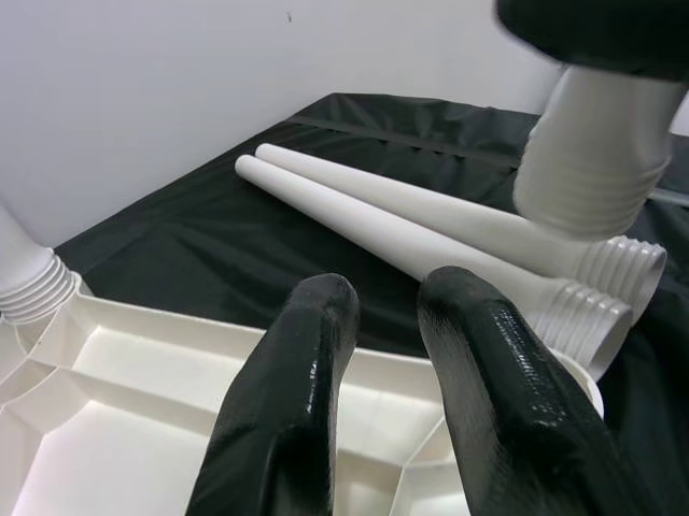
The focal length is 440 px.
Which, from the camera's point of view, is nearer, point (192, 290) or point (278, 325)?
point (278, 325)

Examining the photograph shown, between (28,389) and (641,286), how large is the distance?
1.208ft

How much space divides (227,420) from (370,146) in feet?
1.728

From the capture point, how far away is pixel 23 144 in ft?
1.308

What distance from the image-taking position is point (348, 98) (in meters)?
0.729

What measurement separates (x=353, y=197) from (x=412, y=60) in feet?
1.781

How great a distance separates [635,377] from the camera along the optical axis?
24.8 centimetres

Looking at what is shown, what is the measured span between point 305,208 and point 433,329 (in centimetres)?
32.1

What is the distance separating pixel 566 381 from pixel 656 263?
0.201 m

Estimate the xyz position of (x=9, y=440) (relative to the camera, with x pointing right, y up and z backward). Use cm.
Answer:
(-20.3, -10.8, -26.1)

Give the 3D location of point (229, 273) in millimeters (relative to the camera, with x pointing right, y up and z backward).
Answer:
(-101, -12, -373)

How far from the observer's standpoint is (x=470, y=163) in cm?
48.2

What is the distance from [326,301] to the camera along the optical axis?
84 millimetres

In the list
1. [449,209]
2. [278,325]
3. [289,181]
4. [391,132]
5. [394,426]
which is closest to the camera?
[278,325]

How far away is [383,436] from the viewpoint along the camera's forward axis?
22.1cm

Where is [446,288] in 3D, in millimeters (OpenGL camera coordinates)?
(19, -6, -86)

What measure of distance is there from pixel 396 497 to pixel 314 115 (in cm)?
59.3

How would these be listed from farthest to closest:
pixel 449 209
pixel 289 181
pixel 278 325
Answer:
pixel 289 181
pixel 449 209
pixel 278 325

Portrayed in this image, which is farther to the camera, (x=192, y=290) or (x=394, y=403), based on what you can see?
(x=192, y=290)

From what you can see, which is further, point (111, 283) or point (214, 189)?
point (214, 189)

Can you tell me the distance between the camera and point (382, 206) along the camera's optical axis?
0.368m

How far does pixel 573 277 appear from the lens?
24.0cm

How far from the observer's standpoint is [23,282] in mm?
299
